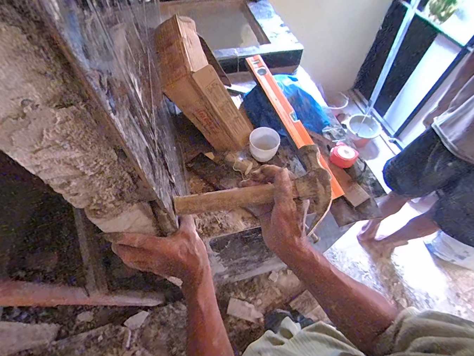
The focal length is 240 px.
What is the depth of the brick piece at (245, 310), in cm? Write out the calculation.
Edge pixels: (228, 305), (263, 316)
True size across the line of sight ≈ 18.4 cm
Apparent size = √((263 − 228)² + (316 − 305)²) = 37 px
Depth = focal length × true size ÷ apparent size = 240 × 18.4 ÷ 37 = 119.4 cm
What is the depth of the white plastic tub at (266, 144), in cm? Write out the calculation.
Edge pixels: (264, 126), (264, 162)
True size across the line of sight ≈ 11.4 cm
Apparent size = 162 − 126 = 36 px
Depth = focal length × true size ÷ apparent size = 240 × 11.4 ÷ 36 = 76.0 cm
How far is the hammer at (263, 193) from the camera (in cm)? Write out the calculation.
Edge pixels: (175, 212), (319, 155)
True size across the line of sight ≈ 23.0 cm
Apparent size = √((319 − 175)² + (212 − 155)²) = 155 px
Depth = focal length × true size ÷ apparent size = 240 × 23.0 ÷ 155 = 35.6 cm
